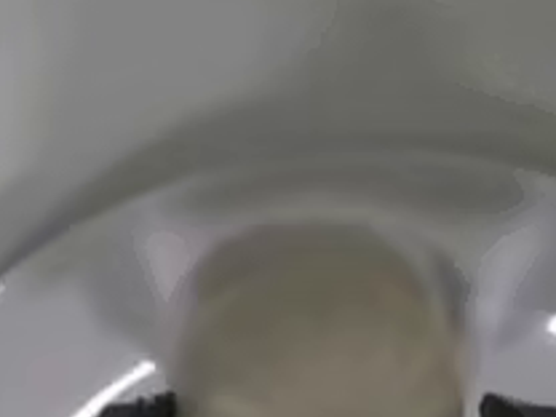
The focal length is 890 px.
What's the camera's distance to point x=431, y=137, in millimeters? Along the camera's viewing axis, point x=431, y=137 is 260 millimeters out.
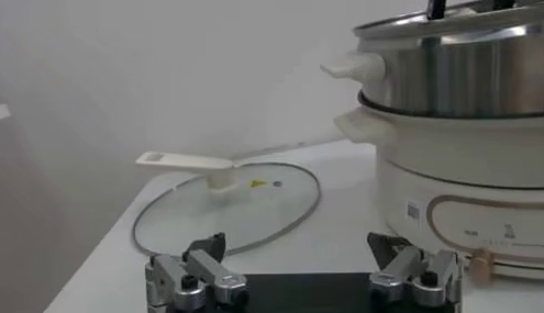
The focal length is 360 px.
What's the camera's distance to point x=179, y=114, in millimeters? Along the camera's viewing axis, point x=179, y=114 is 746 millimeters out.
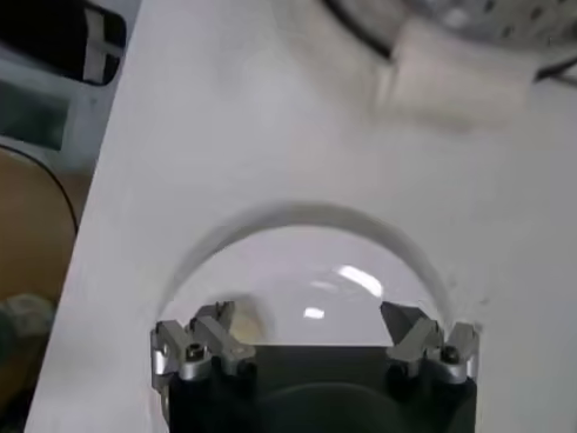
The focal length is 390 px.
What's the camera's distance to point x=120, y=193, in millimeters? Along the camera's viewing axis, point x=120, y=193 is 406 millimeters out.
